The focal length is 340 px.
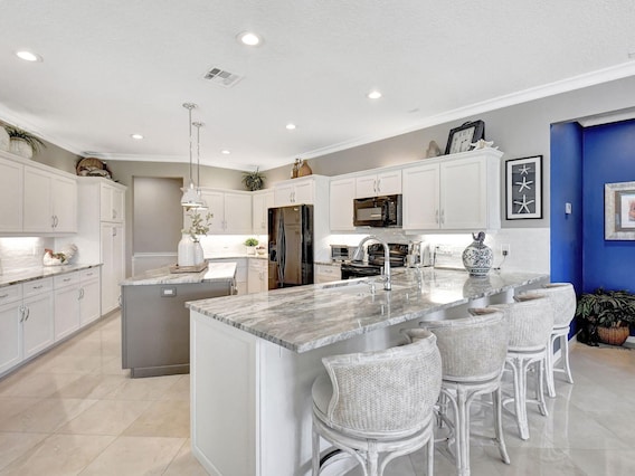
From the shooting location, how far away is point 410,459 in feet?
6.61

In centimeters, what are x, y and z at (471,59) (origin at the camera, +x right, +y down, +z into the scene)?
(124, -145, 277)

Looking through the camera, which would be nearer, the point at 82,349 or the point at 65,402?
the point at 65,402

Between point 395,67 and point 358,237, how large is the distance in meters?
2.74

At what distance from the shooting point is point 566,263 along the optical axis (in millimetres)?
3705

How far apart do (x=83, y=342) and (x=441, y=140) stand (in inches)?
199

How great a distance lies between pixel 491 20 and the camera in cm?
226

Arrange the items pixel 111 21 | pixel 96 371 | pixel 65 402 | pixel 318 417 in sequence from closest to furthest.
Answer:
pixel 318 417 < pixel 111 21 < pixel 65 402 < pixel 96 371

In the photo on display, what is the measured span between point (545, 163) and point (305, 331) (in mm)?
3245

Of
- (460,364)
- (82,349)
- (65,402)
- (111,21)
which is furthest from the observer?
(82,349)

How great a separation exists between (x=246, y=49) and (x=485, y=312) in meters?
2.48

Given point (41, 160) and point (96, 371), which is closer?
point (96, 371)

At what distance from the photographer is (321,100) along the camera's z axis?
3.59 m

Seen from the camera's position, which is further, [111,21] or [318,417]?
[111,21]

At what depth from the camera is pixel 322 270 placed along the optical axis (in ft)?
16.8

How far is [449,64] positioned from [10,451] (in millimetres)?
4147

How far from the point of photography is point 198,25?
2.27 m

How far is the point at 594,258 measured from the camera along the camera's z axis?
14.0ft

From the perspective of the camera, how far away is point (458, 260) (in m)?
4.05

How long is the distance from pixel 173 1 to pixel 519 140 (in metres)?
3.35

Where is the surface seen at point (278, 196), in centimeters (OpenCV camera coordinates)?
(-67, -72, 585)

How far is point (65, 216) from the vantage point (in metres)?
4.59

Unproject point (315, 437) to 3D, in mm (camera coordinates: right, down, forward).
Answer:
(-8, 876, 1492)
